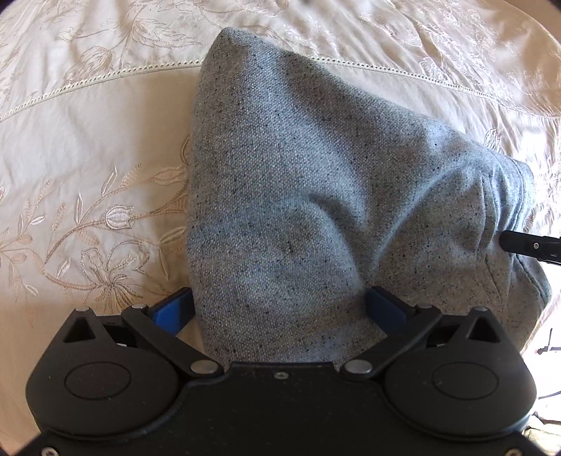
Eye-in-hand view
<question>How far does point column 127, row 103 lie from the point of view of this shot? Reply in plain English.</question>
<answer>It's about 6 inches away.</answer>
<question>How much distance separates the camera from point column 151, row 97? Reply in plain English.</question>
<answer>I'd estimate 7 inches.</answer>
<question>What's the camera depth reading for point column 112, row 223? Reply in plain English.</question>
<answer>I'd say 6 inches.</answer>
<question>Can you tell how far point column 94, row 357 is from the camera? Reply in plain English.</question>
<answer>The depth is 2 inches.</answer>
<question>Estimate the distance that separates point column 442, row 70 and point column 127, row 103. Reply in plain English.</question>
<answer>It comes to 14 inches.</answer>
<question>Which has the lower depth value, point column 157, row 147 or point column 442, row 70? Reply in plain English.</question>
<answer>Point column 157, row 147 is closest.</answer>
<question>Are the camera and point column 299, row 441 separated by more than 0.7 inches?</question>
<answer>yep</answer>
